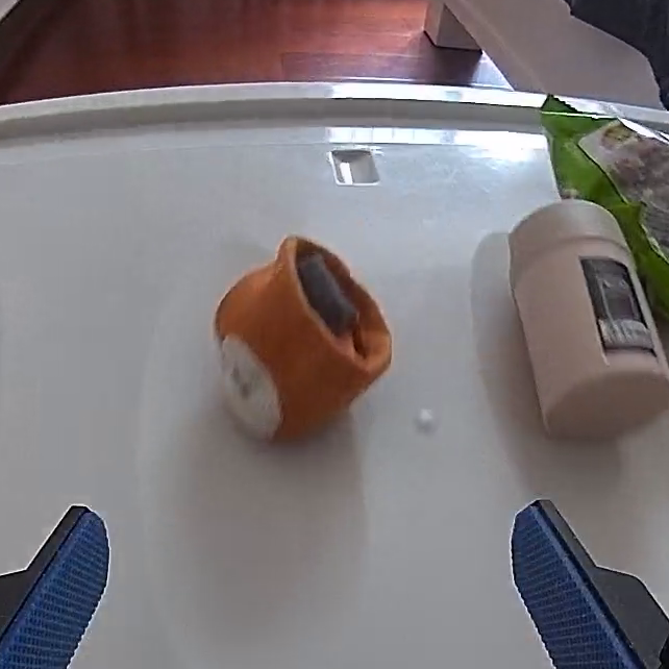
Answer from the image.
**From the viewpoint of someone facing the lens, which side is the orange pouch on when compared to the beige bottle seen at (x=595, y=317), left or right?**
right

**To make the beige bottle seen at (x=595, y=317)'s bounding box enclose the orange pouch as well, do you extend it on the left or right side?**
left

